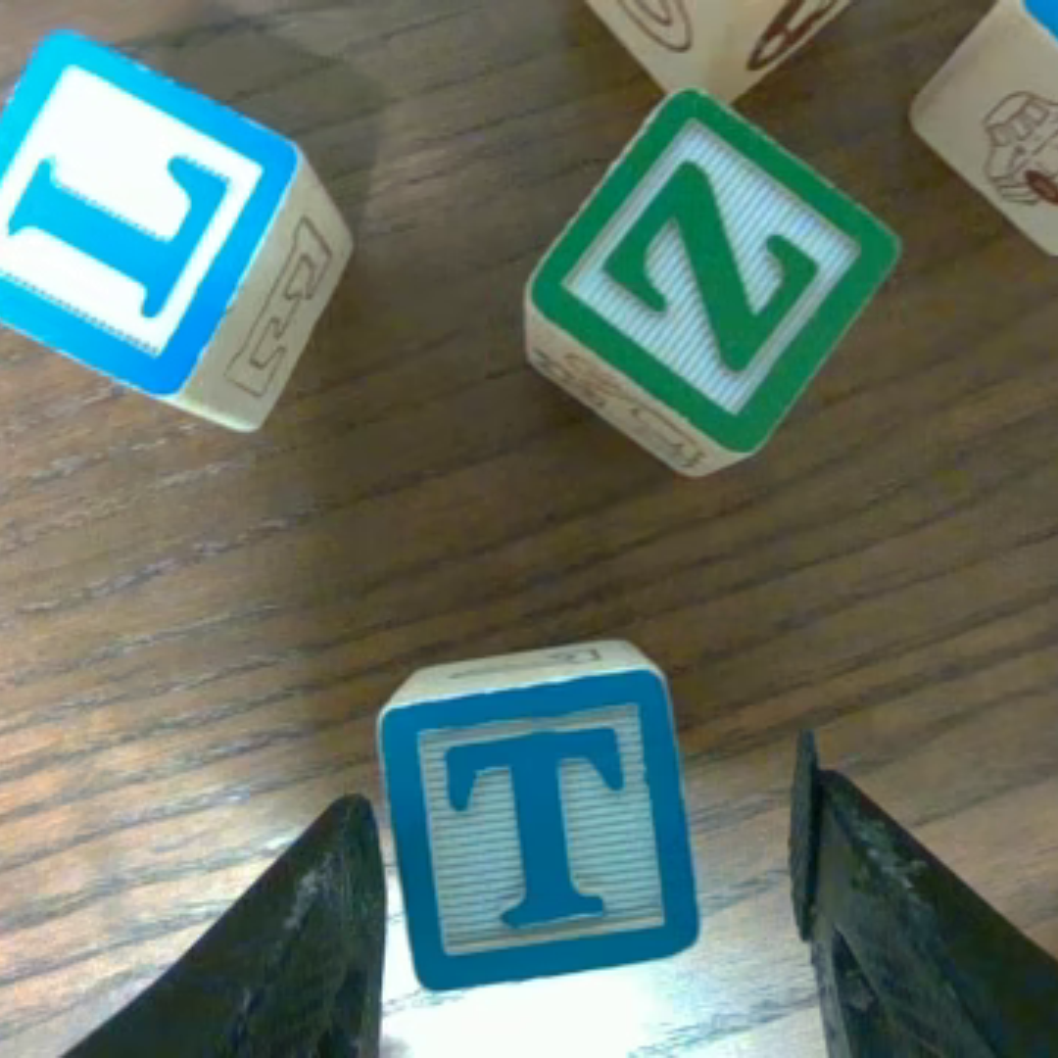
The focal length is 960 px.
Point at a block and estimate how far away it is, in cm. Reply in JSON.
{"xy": [145, 236], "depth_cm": 9.7}
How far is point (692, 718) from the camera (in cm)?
12.8
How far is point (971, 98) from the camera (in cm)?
11.8
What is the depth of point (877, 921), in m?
0.073
